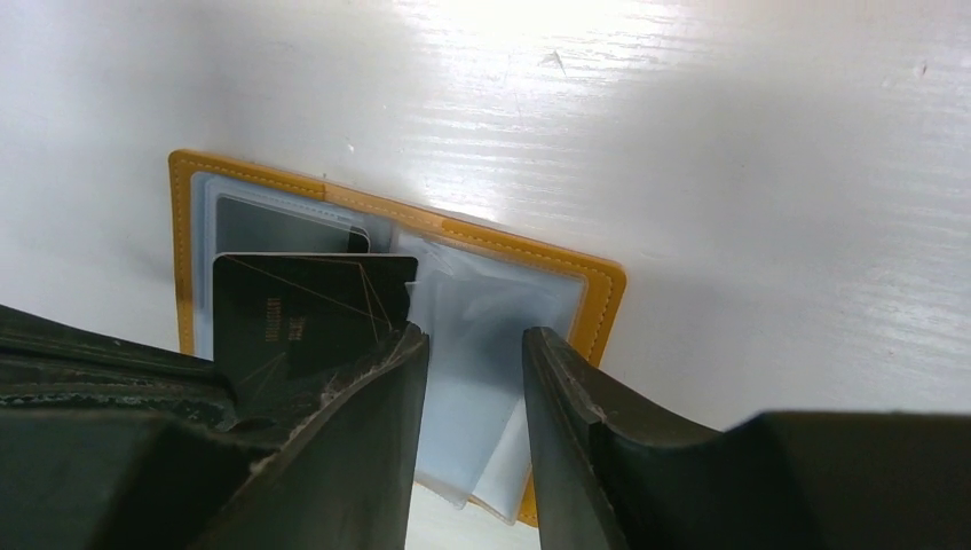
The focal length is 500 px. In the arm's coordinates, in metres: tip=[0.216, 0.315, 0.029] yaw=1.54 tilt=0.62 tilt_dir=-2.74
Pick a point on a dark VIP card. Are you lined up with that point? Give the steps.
Dark VIP card: pixel (308, 308)
Where the gripper would land, going straight down: (484, 318)
Error right in the picture ≈ -0.047 m
Error up in the picture ≈ 0.007 m
Picture right, in the arm's axes = (cos(yaw), sin(yaw)) = (cos(1.54), sin(1.54)) = (0.031, 1.000)
Picture up, in the arm's axes = (-sin(yaw), cos(yaw)) = (-1.000, 0.031)
Move = error right × picture right + error up × picture up = -0.047 × (0.031, 1.000) + 0.007 × (-1.000, 0.031) = (-0.008, -0.047) m
Target = tip + move = (0.216, 0.315) + (-0.008, -0.047) = (0.208, 0.268) m
Distance to move = √((-0.008)² + (-0.047)²) = 0.048 m
Lined up (within 0.02 m)? 0.048 ≥ 0.02, so no
